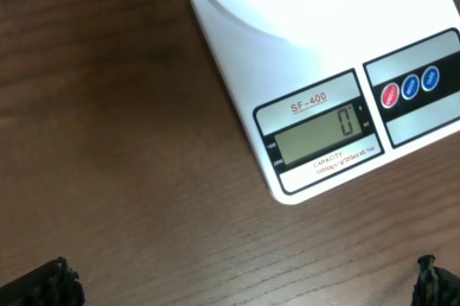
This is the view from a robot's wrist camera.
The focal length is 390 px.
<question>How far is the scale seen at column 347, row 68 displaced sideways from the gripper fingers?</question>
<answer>right: 59 mm</answer>
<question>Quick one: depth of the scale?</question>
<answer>approx. 229 mm</answer>
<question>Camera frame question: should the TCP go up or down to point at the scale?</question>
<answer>up</answer>
